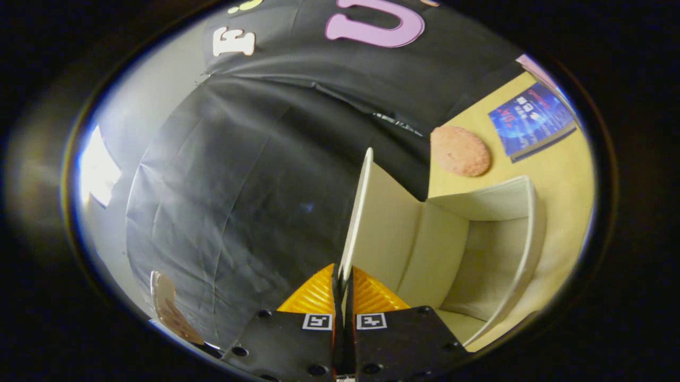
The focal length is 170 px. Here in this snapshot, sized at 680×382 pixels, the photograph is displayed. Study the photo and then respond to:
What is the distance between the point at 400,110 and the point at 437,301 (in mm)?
773

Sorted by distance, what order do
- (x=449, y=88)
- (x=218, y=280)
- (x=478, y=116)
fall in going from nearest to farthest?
(x=478, y=116)
(x=449, y=88)
(x=218, y=280)

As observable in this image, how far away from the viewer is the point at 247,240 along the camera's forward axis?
55.6 centimetres

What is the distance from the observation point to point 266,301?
1.744 ft

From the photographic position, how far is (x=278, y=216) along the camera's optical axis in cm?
59.0

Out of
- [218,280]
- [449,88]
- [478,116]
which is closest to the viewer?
[478,116]

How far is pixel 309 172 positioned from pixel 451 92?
0.659m

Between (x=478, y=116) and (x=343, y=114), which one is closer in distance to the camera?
(x=478, y=116)

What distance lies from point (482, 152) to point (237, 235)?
813 millimetres

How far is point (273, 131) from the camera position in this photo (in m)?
0.618

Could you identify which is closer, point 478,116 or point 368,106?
point 478,116

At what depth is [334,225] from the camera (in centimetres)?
60.9

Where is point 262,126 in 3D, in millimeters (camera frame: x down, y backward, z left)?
(-342, -614, 337)

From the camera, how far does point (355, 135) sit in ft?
2.144

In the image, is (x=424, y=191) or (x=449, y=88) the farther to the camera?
(x=424, y=191)

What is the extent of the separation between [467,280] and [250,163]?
0.799 m

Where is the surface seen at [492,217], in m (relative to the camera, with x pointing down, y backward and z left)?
(0.046, -0.254, -0.299)

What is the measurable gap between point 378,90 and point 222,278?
1075mm

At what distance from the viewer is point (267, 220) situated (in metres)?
0.582

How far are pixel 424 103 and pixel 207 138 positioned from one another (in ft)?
3.118

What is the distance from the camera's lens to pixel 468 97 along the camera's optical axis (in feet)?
1.378

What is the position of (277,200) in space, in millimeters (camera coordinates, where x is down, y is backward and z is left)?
(10, -597, 240)

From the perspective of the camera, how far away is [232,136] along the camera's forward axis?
0.591m
